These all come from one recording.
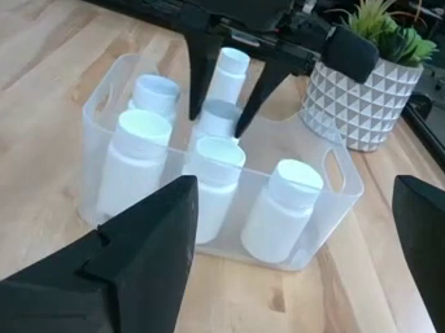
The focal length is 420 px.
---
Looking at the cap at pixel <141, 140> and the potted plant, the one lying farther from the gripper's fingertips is the potted plant.
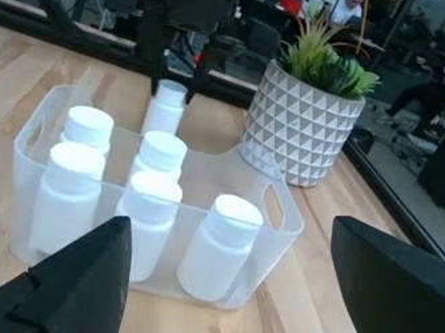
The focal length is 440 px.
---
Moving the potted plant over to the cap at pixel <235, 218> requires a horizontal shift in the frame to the left.
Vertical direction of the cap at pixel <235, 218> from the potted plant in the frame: down
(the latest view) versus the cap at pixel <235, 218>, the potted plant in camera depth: farther
